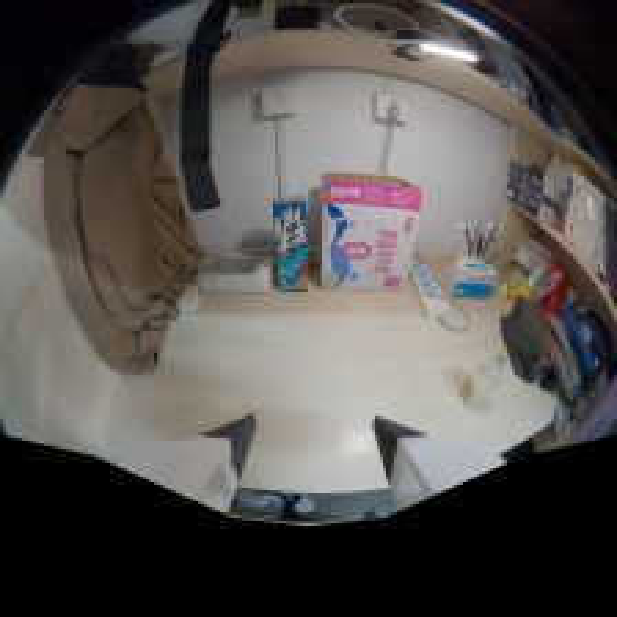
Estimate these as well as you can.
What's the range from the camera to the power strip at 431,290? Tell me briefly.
56.3 cm from the camera.
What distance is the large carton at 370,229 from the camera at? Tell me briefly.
The camera is 50.3 cm from the large carton at 370,229.
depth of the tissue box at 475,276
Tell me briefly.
53.8 cm, roughly.
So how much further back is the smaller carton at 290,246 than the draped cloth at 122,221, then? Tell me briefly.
The smaller carton at 290,246 is 23.7 cm farther back.
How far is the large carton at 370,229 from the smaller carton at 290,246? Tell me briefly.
Just about 18.4 cm.
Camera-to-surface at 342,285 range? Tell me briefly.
I'd estimate 60.5 cm.
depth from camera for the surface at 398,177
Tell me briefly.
Maybe 56.2 cm.
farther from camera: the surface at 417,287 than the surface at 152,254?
Yes
